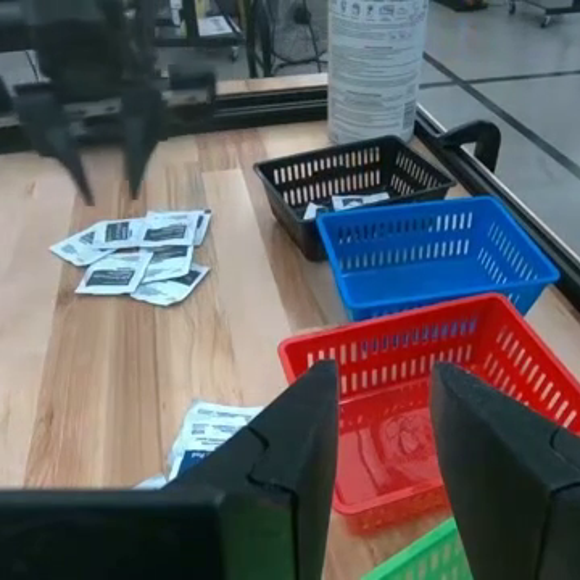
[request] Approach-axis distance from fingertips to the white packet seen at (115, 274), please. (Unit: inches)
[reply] 13 inches from the fingertips.
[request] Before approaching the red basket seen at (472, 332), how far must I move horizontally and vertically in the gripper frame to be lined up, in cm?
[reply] It's 8 centimetres right and 9 centimetres down.
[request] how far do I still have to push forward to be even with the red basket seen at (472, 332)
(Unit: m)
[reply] Something like 0.22 metres.
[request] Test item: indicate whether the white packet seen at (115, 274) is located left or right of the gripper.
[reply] Left, no doubt.
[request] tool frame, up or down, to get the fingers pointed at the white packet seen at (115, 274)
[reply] You'd move down.
